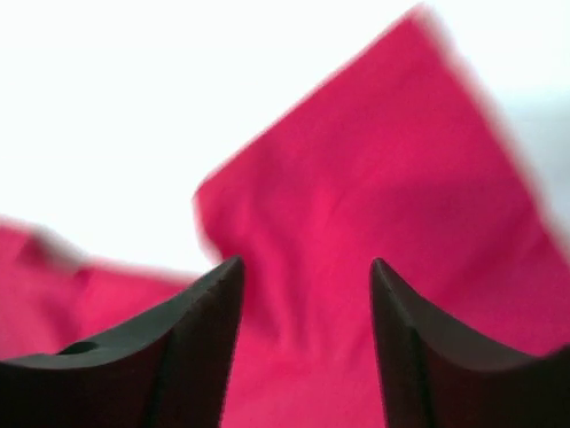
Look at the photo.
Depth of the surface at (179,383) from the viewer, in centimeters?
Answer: around 8.7 cm
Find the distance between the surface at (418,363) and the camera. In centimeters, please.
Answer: around 7.2 cm
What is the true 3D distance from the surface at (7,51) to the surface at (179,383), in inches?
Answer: around 12.0 in
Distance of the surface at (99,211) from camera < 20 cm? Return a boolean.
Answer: false
